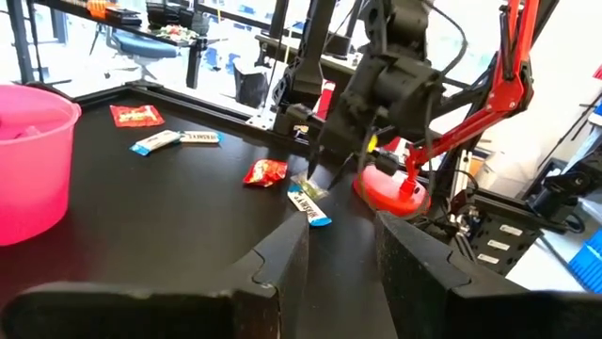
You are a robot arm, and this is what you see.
(1) Need the farther of point 525,24 and point 345,38 from the camera.
Solution: point 345,38
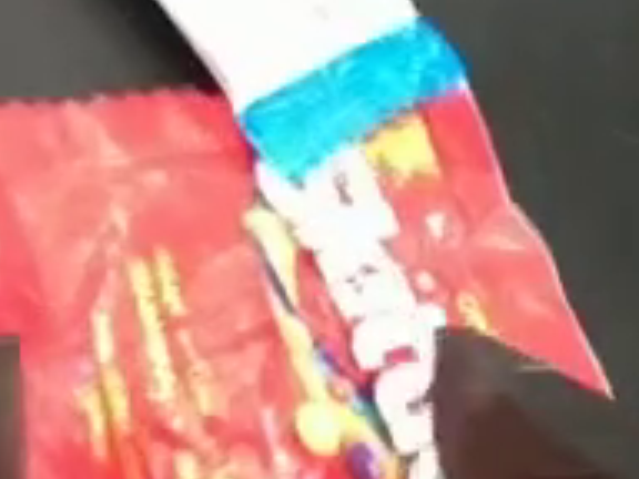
(2) Need the farther of point 34,324 and point 391,118 from the camera.
Solution: point 391,118
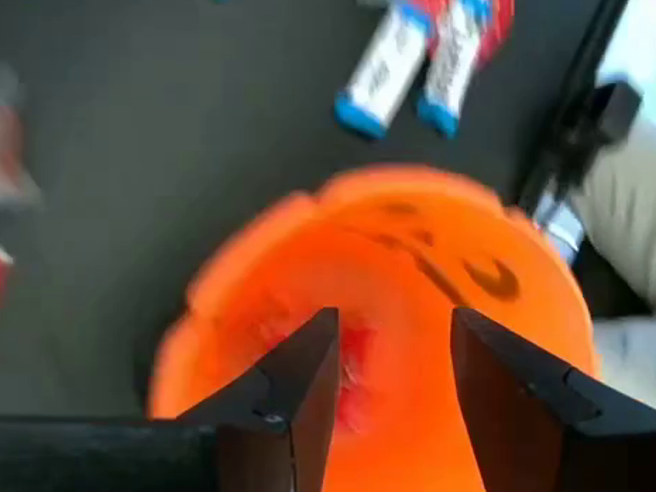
(3) Need the farther of point 0,85 and point 484,148 from the camera.
Solution: point 484,148
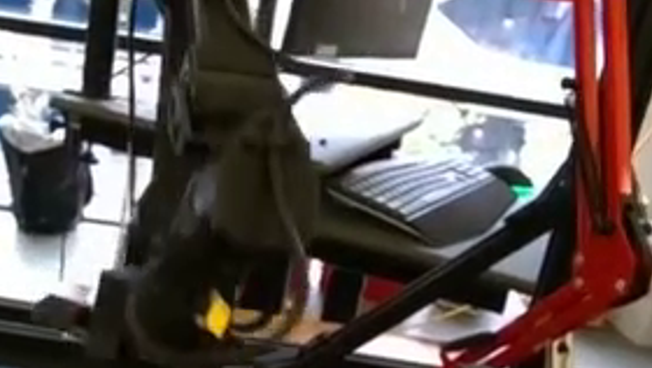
(4) Need the farther of point 38,171 and point 5,364 from the camera.
Solution: point 38,171
